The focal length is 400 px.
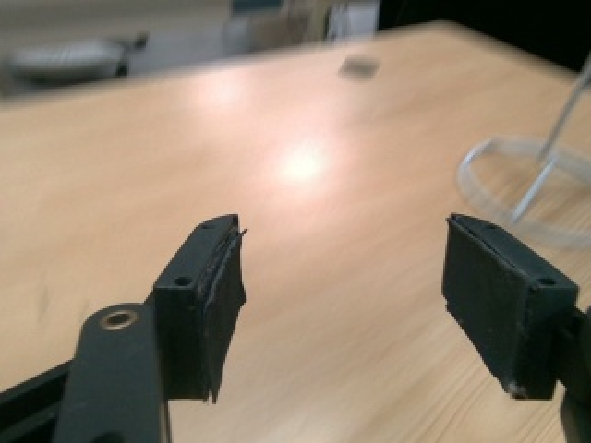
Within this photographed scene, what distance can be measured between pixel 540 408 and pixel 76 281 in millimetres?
276

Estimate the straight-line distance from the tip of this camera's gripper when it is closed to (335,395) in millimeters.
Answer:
126

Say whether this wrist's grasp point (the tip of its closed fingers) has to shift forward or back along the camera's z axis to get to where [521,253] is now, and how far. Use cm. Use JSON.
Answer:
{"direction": "back", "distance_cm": 3.4}

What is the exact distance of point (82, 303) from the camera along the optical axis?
24.1 cm

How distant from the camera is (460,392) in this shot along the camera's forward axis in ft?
0.69

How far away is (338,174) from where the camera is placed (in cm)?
34.5

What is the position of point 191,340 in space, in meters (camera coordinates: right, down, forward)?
(-0.019, 0.021, 0.072)

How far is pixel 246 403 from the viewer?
7.98 inches

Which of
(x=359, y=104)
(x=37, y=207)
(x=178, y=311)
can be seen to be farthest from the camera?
(x=359, y=104)

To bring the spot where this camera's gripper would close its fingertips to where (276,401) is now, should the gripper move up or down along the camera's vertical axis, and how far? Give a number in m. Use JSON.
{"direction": "down", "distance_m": 0.084}

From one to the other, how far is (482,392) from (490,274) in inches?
6.46

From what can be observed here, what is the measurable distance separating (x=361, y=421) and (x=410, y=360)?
46mm

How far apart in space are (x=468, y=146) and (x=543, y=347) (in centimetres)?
35.2

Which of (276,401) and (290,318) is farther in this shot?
(290,318)

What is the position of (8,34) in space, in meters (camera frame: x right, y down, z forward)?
(-0.801, -0.523, 1.121)

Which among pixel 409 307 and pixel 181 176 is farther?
pixel 181 176

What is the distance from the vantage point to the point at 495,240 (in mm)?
85

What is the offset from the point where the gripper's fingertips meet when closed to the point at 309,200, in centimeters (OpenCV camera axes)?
(0.0, -2.4, 20.6)

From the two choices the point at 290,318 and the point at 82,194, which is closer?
the point at 290,318

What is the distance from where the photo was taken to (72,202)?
30.5 cm

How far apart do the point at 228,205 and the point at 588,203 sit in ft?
0.98

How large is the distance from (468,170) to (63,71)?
5.874 ft

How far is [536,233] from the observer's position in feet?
0.99

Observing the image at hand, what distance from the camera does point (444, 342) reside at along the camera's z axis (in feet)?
0.76

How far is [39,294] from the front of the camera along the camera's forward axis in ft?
0.80

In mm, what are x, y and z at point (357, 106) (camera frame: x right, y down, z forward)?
(68, -126, 437)

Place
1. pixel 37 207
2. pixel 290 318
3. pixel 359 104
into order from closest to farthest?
1. pixel 290 318
2. pixel 37 207
3. pixel 359 104
